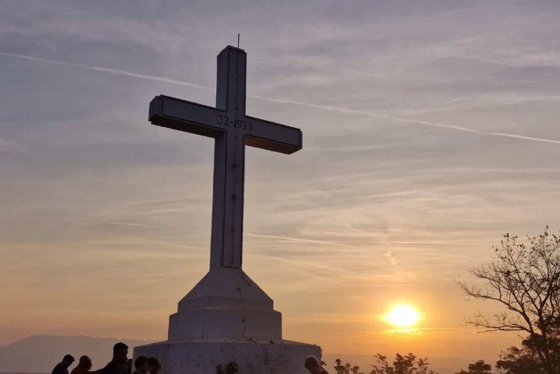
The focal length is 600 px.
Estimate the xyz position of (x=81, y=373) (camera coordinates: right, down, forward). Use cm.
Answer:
(-290, 272, 868)

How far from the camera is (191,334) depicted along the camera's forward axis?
10.4 m

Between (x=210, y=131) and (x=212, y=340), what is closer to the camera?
(x=212, y=340)

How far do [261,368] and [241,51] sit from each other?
6.67m

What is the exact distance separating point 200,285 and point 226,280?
19.3 inches

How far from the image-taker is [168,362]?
9860mm

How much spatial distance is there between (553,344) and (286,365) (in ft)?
48.9

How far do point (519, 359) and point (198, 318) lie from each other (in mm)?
15508

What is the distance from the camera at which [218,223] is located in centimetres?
1145

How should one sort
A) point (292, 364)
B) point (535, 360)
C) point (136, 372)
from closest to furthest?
point (136, 372)
point (292, 364)
point (535, 360)

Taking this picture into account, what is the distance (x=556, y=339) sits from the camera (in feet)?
71.0

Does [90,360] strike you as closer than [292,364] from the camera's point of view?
Yes

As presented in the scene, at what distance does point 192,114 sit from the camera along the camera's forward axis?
11.8 meters

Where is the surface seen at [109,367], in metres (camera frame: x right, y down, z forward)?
(-2.01, 2.13, 7.02)

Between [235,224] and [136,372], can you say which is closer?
[136,372]

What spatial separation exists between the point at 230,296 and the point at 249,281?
0.60m

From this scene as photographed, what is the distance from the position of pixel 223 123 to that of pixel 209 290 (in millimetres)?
3427

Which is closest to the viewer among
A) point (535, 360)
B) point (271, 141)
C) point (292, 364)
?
point (292, 364)

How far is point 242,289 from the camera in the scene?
10.9 metres

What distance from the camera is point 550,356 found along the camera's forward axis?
21.3 metres

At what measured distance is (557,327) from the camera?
72.1 ft

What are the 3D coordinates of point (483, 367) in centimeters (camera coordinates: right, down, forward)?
(684, 607, 2022)

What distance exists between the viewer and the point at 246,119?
12.4 metres
